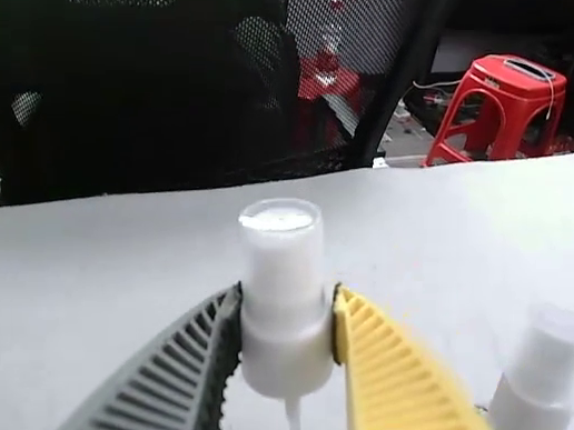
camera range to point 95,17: 389 mm.
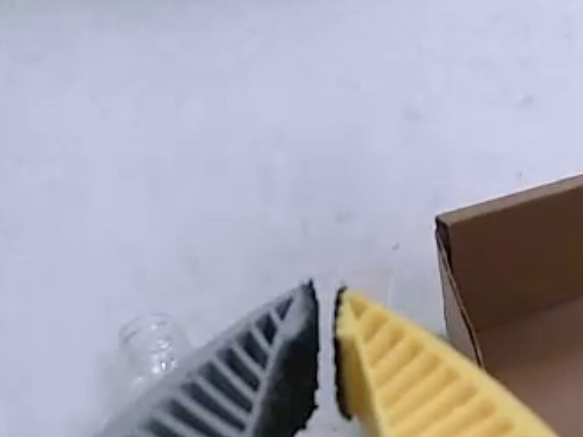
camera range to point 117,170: 305 mm.
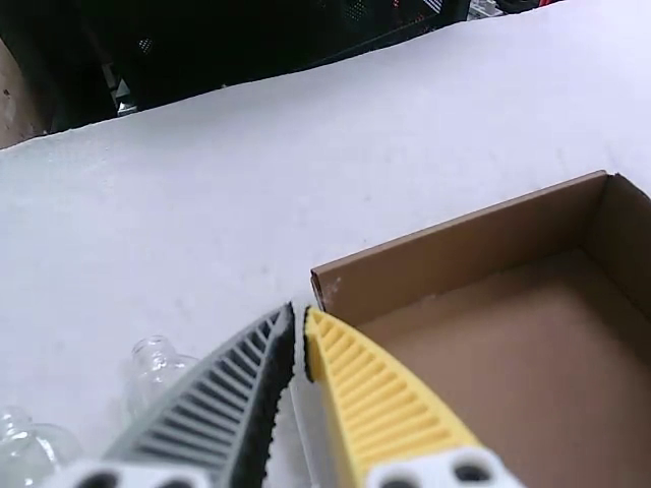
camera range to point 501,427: 197 mm.
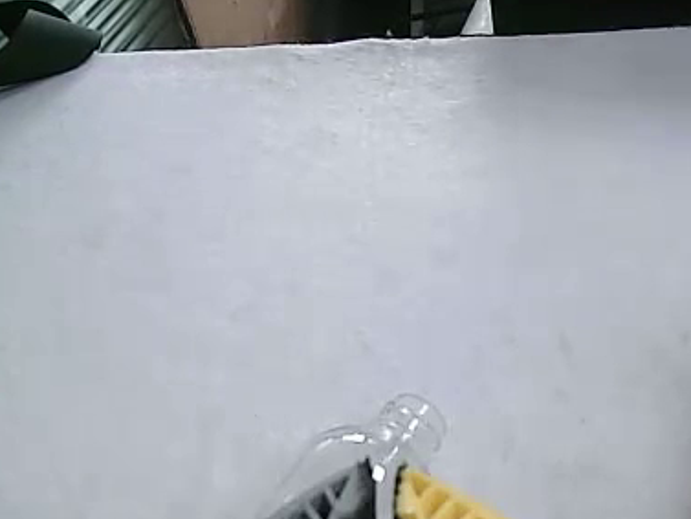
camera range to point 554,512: 231 mm.
